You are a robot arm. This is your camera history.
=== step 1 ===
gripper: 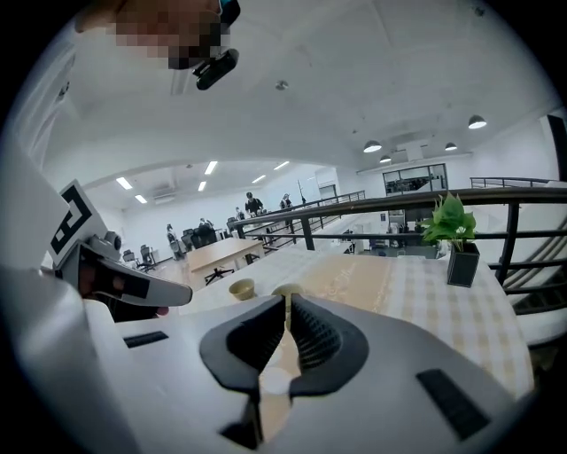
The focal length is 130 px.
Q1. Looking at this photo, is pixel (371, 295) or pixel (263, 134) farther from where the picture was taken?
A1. Pixel (263, 134) is the farther one.

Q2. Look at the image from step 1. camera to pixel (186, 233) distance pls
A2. It's roughly 3.13 m from the lens.

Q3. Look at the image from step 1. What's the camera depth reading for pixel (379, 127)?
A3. 3.04 m or so.

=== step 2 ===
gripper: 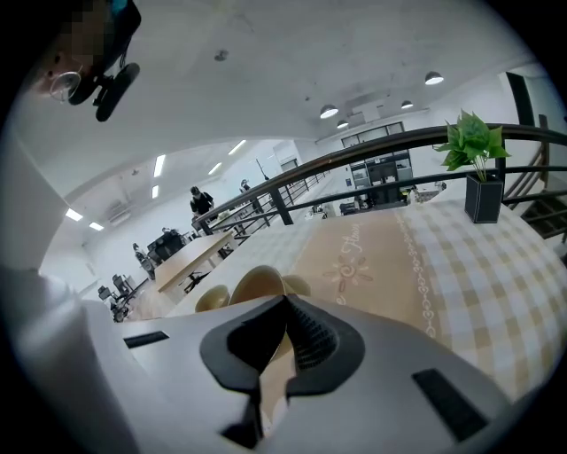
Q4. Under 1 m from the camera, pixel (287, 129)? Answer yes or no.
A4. no

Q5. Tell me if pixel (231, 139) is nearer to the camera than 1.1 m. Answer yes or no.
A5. no

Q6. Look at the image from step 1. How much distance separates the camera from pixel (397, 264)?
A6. Roughly 0.46 m.

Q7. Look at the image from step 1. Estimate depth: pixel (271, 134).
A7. Somewhere near 2.39 m.

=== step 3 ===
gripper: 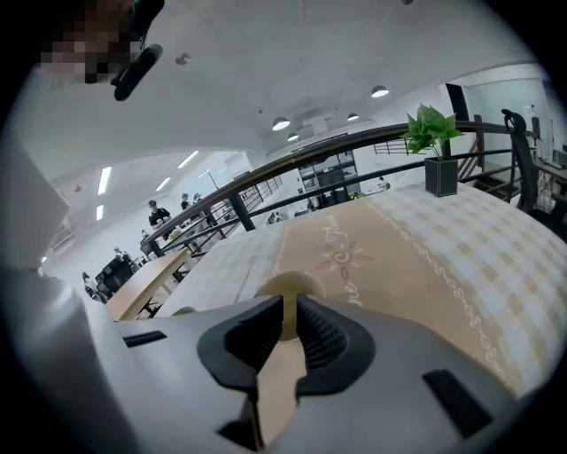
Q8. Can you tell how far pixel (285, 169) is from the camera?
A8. Its depth is about 0.67 m.

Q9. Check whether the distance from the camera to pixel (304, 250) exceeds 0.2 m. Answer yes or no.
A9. yes

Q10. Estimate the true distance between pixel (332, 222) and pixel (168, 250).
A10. roughly 1.85 m

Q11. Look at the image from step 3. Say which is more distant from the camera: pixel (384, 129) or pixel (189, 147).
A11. Pixel (189, 147) is the farther one.

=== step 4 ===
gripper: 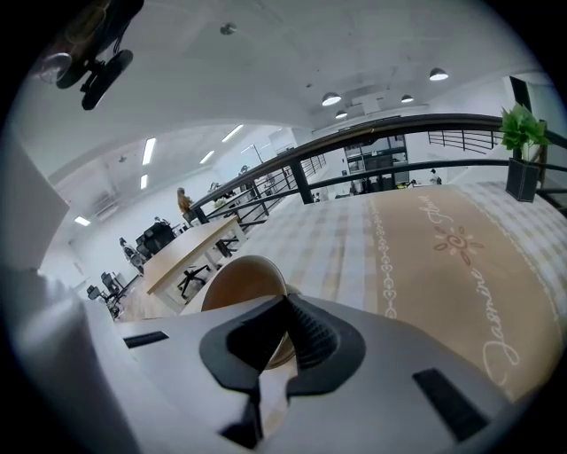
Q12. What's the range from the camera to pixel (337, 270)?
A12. Approximately 0.25 m.

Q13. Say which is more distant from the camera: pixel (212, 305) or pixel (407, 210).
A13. Pixel (407, 210) is further away.

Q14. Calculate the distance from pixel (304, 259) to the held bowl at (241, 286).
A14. The distance is about 0.19 m.

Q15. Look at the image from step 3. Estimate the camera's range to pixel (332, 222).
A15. It's roughly 0.44 m from the lens.

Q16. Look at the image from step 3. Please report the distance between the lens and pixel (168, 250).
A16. About 1.31 m.

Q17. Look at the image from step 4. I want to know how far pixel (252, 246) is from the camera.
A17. Close to 0.47 m.

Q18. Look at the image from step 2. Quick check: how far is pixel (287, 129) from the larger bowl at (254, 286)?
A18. The distance is about 4.74 m.

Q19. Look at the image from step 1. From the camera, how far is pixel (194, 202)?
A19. 4.91 m.

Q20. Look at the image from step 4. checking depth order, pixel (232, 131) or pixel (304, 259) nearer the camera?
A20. Pixel (304, 259) is closer to the camera.

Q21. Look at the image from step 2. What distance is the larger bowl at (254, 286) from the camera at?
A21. The larger bowl at (254, 286) sits about 0.16 m away.

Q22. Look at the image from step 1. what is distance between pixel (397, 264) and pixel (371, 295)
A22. Approximately 0.23 m.

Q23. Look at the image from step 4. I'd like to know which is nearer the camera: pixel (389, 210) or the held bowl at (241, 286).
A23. That's the held bowl at (241, 286).

